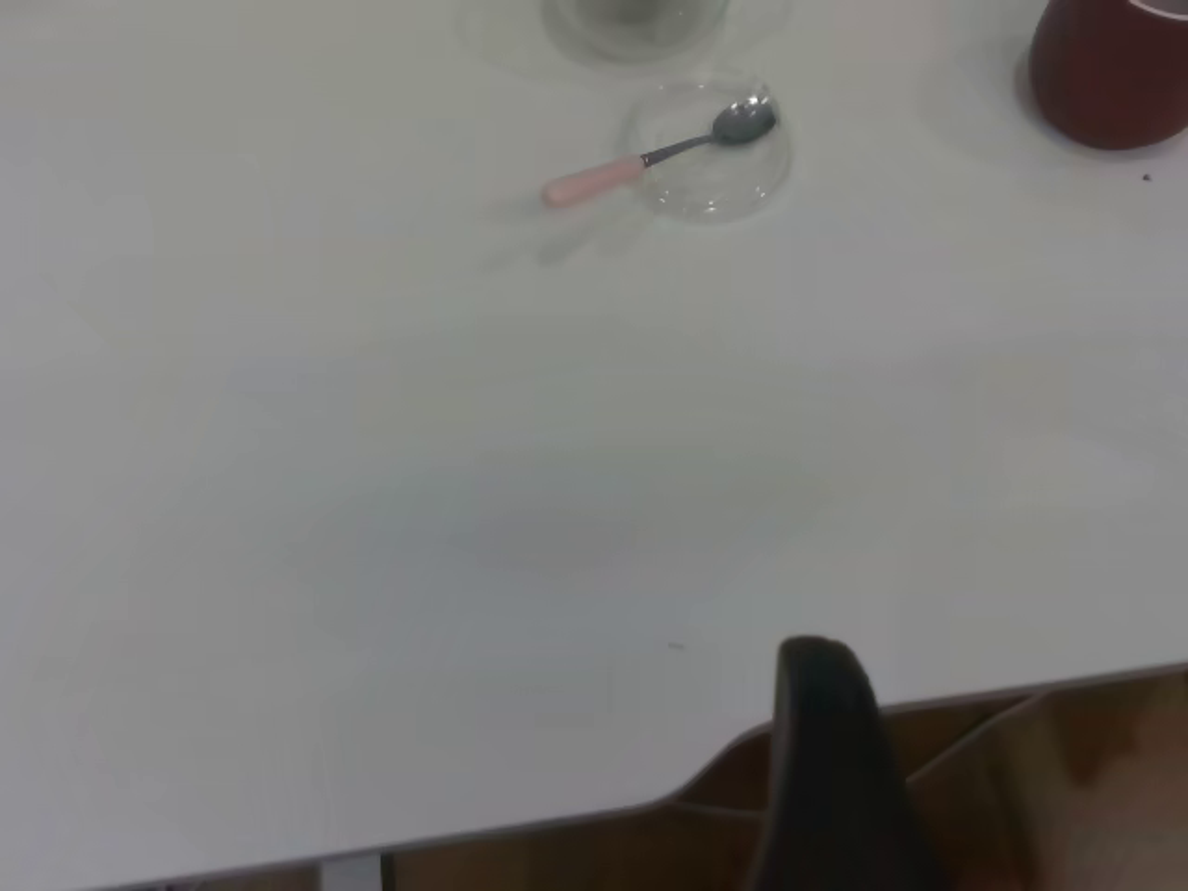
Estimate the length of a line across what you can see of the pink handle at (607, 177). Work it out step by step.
Actual size ≈ 5.2 cm
Endpoints: (545, 198), (644, 166)
Size in pixels = √((644 - 545)² + (198 - 166)²) = 104 px
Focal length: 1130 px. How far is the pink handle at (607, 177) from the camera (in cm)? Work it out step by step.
Distance = focal length · actual size / size in pixels = 1130 · 5.2 / 104 = 56.5 cm
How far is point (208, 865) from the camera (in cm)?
43.9
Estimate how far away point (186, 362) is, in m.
0.529
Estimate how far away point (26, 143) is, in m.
0.584
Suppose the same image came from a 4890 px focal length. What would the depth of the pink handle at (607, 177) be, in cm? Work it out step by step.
Distance = focal length · actual size / size in pixels = 4890 · 5.2 / 104 = 244.5 cm
